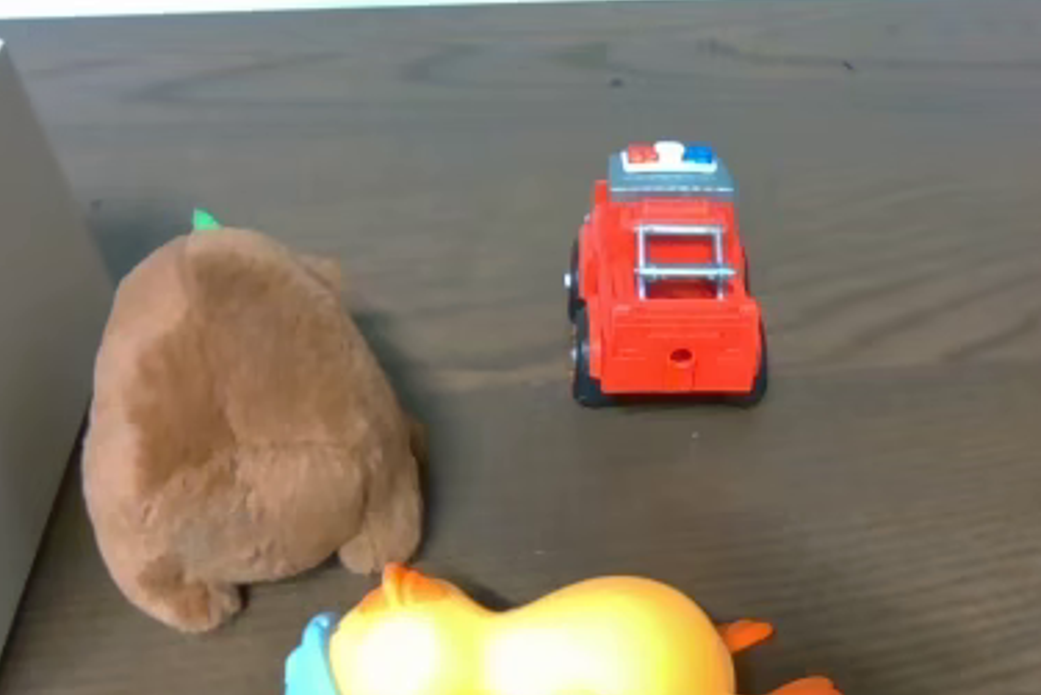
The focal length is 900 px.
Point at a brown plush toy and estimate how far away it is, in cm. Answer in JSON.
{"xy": [253, 447], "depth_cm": 21.7}
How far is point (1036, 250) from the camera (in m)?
0.383
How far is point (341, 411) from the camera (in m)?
0.224
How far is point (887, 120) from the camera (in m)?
0.455
